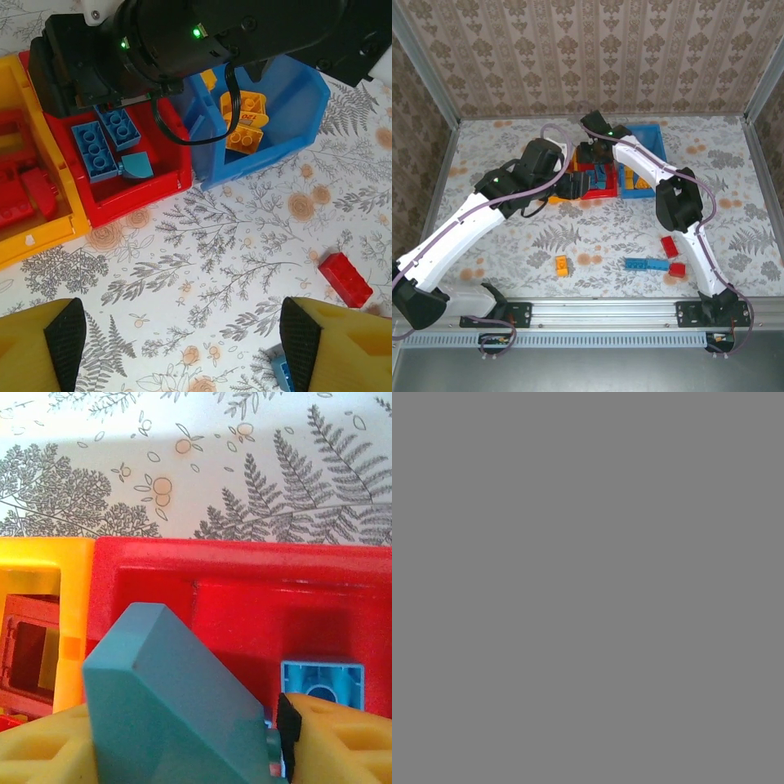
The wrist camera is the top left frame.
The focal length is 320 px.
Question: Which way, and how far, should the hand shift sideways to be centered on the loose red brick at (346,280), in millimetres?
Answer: Right 206 millimetres

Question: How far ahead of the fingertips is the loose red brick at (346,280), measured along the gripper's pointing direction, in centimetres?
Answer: 23.7 centimetres

